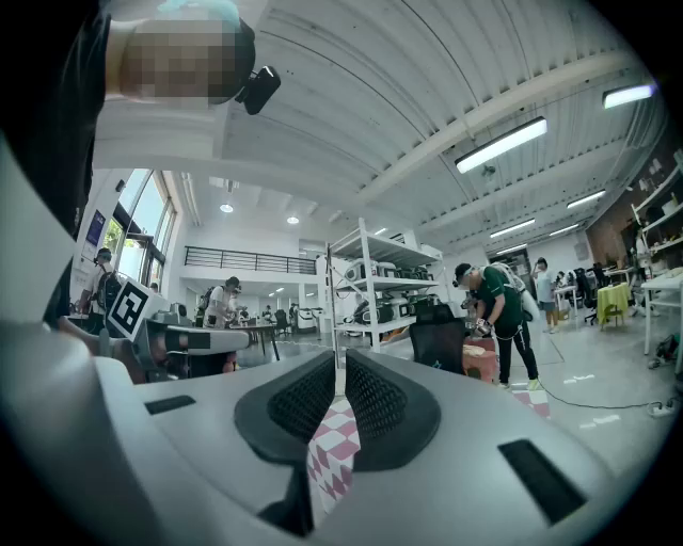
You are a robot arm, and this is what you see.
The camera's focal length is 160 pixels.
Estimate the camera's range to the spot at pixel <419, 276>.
The distance from the camera to the spot at pixel <419, 276> is 2.2m.
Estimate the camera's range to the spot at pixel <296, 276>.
The distance from the camera to the spot at pixel <296, 276> is 7.5m.
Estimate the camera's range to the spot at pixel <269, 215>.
The distance from the camera to the spot at pixel <269, 215> is 6.6m.
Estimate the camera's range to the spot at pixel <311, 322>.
The distance from the camera to the spot at pixel <311, 322> is 6.9m.
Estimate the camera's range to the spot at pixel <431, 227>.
The distance from the camera to the spot at pixel <431, 227> is 3.4m.
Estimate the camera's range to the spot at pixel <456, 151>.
The distance from the camera to the spot at pixel <456, 151> is 1.5m.
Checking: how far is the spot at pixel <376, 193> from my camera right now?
Seen from the camera, the spot at pixel <376, 193> lies at a depth of 2.2m.
